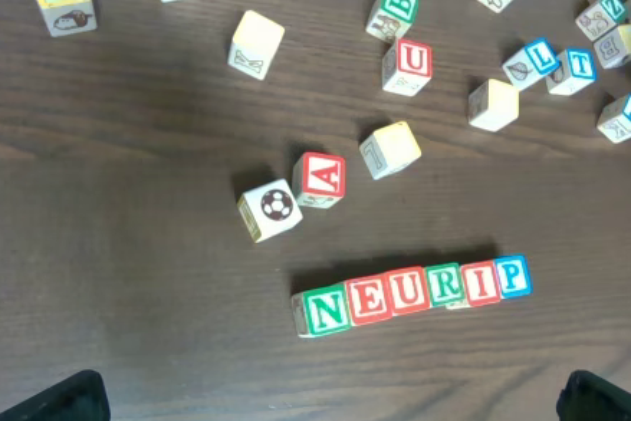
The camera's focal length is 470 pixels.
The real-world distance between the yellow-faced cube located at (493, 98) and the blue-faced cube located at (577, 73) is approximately 4 inches.
